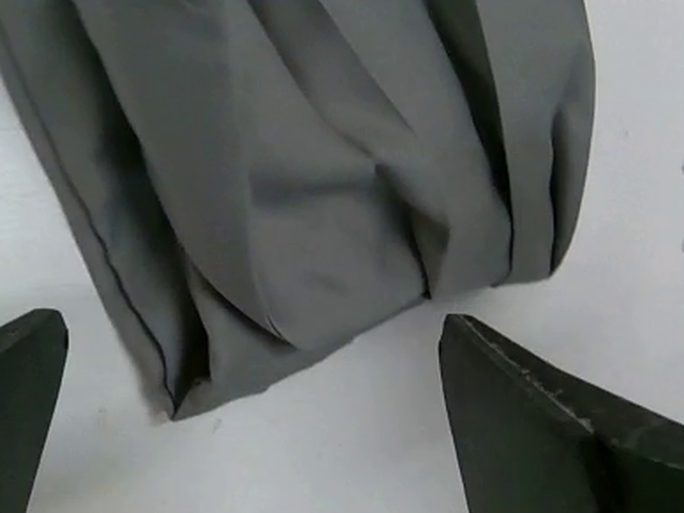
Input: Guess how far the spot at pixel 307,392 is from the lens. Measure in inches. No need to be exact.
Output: 13 in
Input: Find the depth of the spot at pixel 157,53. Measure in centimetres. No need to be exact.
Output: 21 cm
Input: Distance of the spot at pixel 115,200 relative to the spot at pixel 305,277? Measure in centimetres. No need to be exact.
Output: 8 cm
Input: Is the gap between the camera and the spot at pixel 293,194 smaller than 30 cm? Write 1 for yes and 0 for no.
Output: 1
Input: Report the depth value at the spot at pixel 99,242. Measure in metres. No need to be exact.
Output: 0.24 m
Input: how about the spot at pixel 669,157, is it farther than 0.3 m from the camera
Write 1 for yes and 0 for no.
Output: 1
